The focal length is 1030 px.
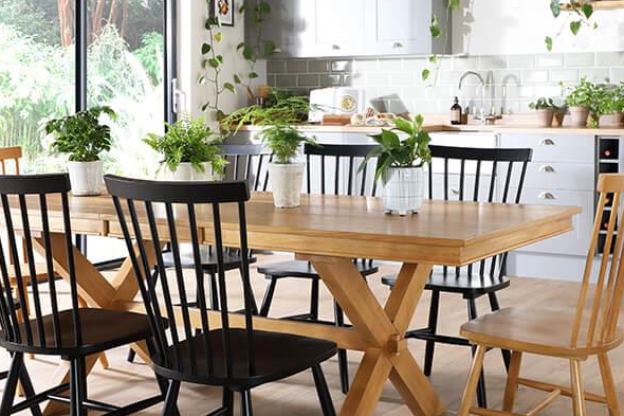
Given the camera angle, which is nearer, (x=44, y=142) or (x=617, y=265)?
(x=617, y=265)

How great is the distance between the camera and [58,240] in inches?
143

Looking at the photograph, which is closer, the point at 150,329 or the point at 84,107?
the point at 150,329

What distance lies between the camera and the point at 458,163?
6447 millimetres

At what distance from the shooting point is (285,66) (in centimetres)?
773

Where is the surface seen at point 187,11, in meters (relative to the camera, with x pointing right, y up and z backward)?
(-0.84, 1.34, -7.00)

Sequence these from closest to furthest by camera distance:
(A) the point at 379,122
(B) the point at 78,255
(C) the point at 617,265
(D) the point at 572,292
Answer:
(C) the point at 617,265
(B) the point at 78,255
(D) the point at 572,292
(A) the point at 379,122

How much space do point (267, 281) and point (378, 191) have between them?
861 millimetres

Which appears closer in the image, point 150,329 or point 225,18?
point 150,329

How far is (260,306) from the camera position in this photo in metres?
5.48

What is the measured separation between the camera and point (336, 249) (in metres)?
2.90

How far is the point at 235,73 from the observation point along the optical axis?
24.6ft

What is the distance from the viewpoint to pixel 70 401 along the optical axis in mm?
3098

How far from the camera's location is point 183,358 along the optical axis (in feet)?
8.90

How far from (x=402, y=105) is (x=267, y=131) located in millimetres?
3984

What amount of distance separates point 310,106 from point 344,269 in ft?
13.9

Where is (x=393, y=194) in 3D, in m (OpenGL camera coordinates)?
(0.26, 0.04, -3.28)

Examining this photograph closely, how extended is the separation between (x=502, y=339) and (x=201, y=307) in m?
0.88

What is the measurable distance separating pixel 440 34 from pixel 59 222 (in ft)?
12.7

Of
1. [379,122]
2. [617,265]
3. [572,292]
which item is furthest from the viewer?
[379,122]

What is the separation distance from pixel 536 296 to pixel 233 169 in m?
2.49

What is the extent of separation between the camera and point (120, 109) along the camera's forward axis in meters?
6.65

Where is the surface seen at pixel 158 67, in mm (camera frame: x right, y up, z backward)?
(-1041, 953, -6987)
